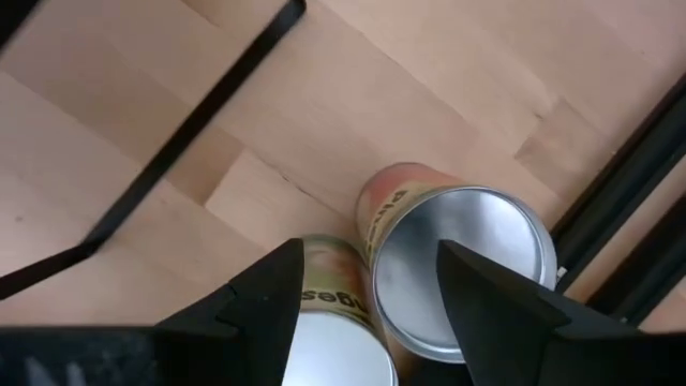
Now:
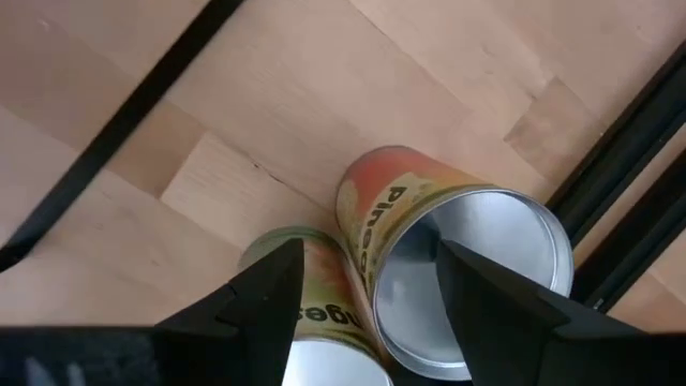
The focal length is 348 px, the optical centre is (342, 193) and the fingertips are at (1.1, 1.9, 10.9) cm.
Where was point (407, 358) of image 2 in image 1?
[408, 341]
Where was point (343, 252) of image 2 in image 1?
[360, 257]
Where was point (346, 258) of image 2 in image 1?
[362, 262]
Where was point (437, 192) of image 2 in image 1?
[430, 190]
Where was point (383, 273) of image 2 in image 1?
[382, 258]
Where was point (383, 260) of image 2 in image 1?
[382, 247]
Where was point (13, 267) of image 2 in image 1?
[85, 261]
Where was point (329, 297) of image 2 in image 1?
[340, 286]
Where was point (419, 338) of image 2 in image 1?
[419, 324]
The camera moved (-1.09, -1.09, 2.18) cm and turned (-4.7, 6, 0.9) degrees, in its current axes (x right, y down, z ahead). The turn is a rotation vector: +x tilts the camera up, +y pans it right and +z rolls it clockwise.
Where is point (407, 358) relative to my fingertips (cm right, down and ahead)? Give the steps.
Same point in image 1: (408, 341)
Lens distortion: small
With the camera's turn undone = (408, 341) rotated by (4.7, -6, -0.9) degrees = (371, 306)
Disparity in y = 306 - 358 = -52 px
Pixels from centre = 306 - 193 = 113 px
Depth = (focal length · move down - pixels from centre · move ahead) / disparity = (348 · (-1.09) - 113 · 2.18) / (-52) = (-379.32 - 246.34) / (-52) = -625.66 / (-52) = 12.0 cm
Right of the camera = (x - centre x) · depth / focal length = (407 - 342) · 12.0 / 348 = 2.2 cm
Down from the camera = (y - centre y) · depth / focal length = (358 - 193) · 12.0 / 348 = 5.7 cm
From the fingertips = (right, down, depth) - fingertips = (2.2, 5.7, 12.0) - (1.1, 1.9, 10.9) = (1.1, 3.8, 1.1) cm
Is that point where the fingertips would close? no
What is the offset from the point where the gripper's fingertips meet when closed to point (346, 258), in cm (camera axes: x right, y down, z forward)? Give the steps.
Same point in image 1: (362, 262)
Lens distortion: small, but the point shifts too little to triangulate reliably
Depth ≈ 19.9 cm
Right of the camera = (x - centre x) · depth / focal length = (346 - 342) · 19.9 / 348 = 0.2 cm
Down from the camera = (y - centre y) · depth / focal length = (258 - 193) · 19.9 / 348 = 3.7 cm
From the fingertips = (right, down, depth) - fingertips = (0.2, 3.7, 19.9) - (1.1, 1.9, 10.9) = (-0.9, 1.8, 9.0) cm
Is that point where the fingertips would close? no
